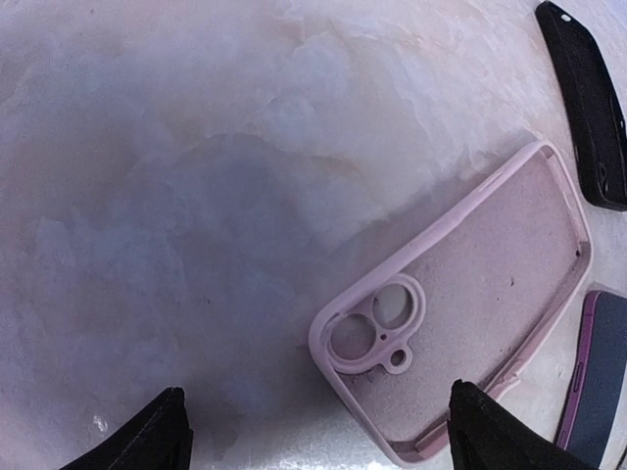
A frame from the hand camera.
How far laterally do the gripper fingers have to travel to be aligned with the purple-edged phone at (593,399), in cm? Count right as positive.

16.4

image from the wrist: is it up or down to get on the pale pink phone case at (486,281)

up

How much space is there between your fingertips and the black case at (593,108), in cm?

24.4

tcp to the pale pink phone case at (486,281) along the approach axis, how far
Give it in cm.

4.8

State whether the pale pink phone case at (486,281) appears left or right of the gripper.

right

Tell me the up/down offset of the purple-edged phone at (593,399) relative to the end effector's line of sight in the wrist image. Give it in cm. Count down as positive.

6.2

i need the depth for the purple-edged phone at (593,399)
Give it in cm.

14.2

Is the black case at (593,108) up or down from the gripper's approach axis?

up

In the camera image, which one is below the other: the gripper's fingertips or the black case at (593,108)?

the gripper's fingertips

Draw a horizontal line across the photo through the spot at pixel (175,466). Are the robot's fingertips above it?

yes

